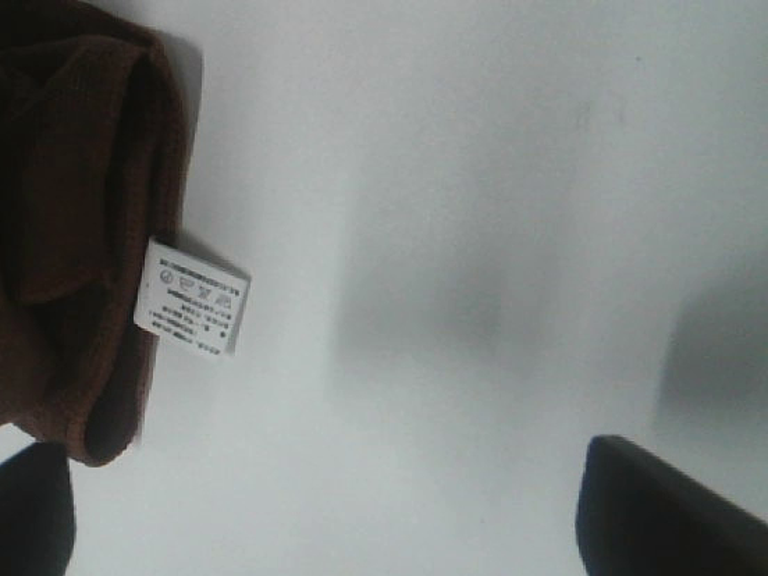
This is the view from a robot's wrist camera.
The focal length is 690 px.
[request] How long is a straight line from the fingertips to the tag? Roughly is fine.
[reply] 8 centimetres
